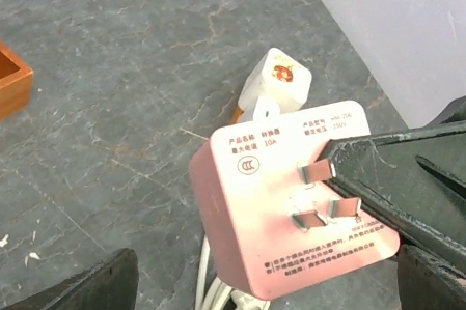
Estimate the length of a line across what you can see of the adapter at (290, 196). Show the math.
Real size: about 5.8 cm
Endpoints: (270, 120), (314, 283)
Size in pixels = sqrt((314 - 270)^2 + (283 - 120)^2) = 169 px
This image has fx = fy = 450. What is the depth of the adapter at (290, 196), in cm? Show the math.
Depth = focal length * real size / size in pixels = 450 * 5.8 / 169 = 15.4 cm
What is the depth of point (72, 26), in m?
0.47
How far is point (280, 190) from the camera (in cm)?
15.3
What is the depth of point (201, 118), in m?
0.51
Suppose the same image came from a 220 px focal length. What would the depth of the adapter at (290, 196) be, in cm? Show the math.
Depth = focal length * real size / size in pixels = 220 * 5.8 / 169 = 7.6 cm
